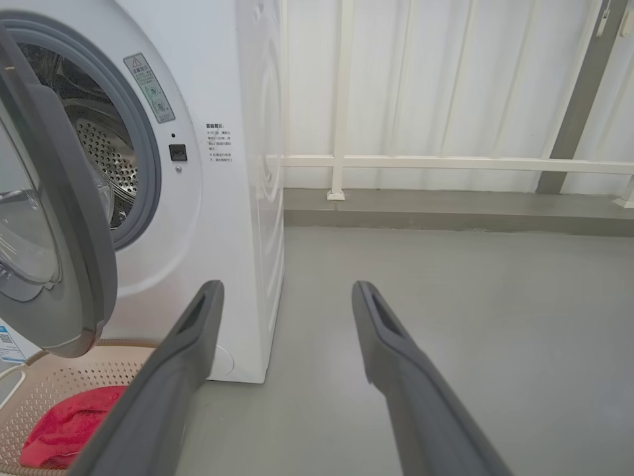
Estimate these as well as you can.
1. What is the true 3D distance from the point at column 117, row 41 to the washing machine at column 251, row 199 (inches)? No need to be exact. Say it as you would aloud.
ten inches
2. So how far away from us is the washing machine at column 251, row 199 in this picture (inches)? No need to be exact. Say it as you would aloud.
nineteen inches
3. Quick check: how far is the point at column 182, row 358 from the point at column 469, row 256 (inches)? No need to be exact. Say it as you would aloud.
forty-nine inches
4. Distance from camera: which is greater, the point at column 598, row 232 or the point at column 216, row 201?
the point at column 598, row 232
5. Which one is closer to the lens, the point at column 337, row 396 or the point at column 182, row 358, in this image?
the point at column 182, row 358
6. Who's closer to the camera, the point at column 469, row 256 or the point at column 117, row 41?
the point at column 117, row 41
